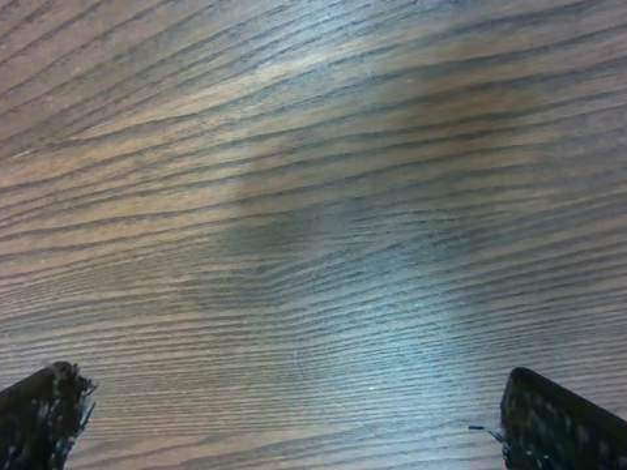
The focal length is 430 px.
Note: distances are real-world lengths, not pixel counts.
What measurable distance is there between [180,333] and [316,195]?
0.098 m

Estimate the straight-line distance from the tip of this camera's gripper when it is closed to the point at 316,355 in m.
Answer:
0.097

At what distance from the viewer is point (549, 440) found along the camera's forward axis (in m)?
0.080

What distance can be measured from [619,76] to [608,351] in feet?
0.329

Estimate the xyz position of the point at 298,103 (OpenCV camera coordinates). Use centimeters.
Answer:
(-0.5, -4.6, 14.7)

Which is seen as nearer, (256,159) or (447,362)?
(256,159)

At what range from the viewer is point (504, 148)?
141 mm

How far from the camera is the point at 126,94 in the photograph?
0.513ft

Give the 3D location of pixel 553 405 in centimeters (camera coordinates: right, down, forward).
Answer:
(4.4, 3.1, 7.8)

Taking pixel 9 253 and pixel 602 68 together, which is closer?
pixel 602 68

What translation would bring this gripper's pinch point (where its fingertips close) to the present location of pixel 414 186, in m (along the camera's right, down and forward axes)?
(0.039, -0.052, 0.056)

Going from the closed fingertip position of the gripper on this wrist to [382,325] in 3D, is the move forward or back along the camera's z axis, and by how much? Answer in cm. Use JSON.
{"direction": "forward", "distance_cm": 8.2}

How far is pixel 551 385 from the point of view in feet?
0.273

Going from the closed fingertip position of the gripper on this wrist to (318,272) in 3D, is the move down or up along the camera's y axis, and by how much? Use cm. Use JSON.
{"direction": "up", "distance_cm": 1.9}

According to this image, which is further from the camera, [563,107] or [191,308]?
[191,308]

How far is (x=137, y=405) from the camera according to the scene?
226 mm

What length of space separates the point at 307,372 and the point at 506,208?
110 millimetres

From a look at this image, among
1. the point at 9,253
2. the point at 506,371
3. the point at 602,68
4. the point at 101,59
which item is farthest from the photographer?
the point at 9,253

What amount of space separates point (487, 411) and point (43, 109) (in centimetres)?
22.4

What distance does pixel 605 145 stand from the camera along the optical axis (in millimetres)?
135

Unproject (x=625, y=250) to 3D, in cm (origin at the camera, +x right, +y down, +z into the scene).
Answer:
(10.6, 0.5, 14.7)

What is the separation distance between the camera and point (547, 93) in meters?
0.132

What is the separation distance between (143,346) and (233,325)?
0.053 m

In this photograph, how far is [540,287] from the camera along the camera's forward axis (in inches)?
6.21

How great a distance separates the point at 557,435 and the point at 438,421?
124 mm

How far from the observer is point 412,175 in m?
0.150

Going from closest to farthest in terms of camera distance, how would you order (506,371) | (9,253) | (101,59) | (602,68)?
(602,68) → (101,59) → (506,371) → (9,253)
